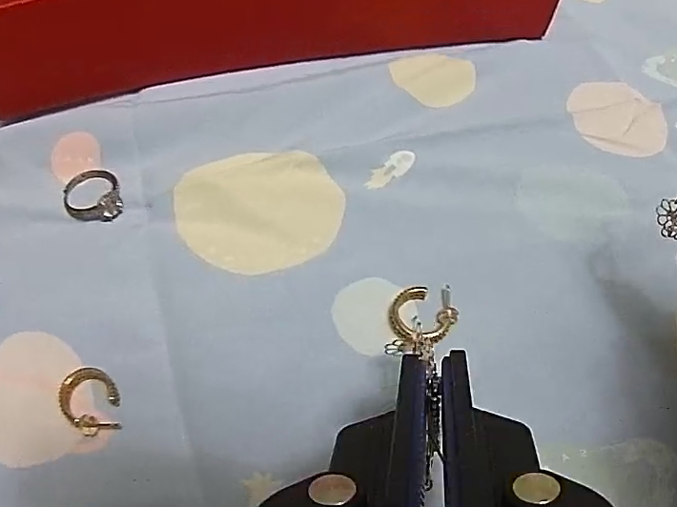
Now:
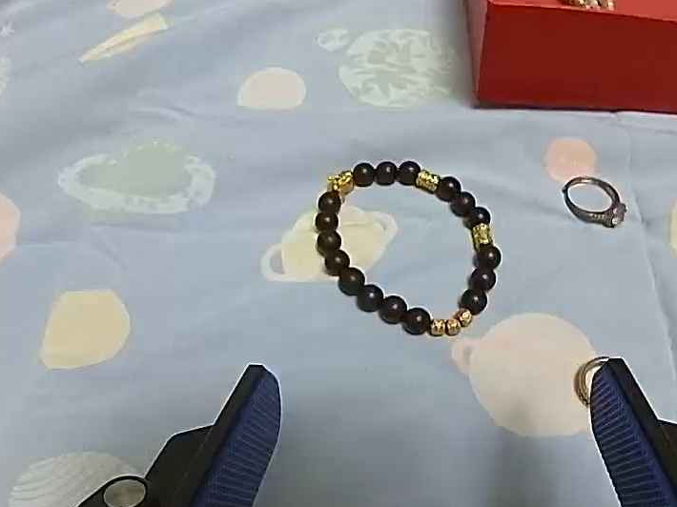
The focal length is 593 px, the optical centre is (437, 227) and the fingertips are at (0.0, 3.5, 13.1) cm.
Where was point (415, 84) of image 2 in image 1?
out of view
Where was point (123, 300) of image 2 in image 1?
out of view
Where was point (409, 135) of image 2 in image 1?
out of view
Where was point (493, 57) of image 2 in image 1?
out of view
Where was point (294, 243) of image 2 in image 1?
out of view
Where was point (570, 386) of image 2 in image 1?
[55, 405]
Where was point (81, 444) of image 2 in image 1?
out of view
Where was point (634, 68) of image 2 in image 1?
[151, 36]
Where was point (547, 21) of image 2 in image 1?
[35, 14]
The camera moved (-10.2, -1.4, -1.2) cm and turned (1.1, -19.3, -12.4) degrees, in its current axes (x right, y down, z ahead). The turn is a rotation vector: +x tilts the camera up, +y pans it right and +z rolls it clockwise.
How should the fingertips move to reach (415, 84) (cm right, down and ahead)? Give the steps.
Same point in image 1: out of view, so can't triangulate
Depth by eye ≈ 23.9 cm
Right of the camera = (x - centre x) · depth / focal length = (415 - 437) · 23.9 / 593 = -0.9 cm
Down from the camera = (y - centre y) · depth / focal length = (84 - 227) · 23.9 / 593 = -5.8 cm
From the fingertips = (right, down, depth) - fingertips = (-0.9, -5.8, 23.9) - (0.0, 3.5, 13.1) = (-0.9, -9.3, 10.8) cm
Between the fingers? no
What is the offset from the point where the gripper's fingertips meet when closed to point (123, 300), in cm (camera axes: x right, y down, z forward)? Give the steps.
Same point in image 1: out of view, so can't triangulate
Depth by eye ≈ 17.5 cm
Right of the camera ≈ -10.4 cm
Down from the camera ≈ 2.4 cm
From the fingertips = (right, down, depth) - fingertips = (-10.4, 2.4, 17.5) - (0.0, 3.5, 13.1) = (-10.4, -1.1, 4.4) cm
Between the fingers? no
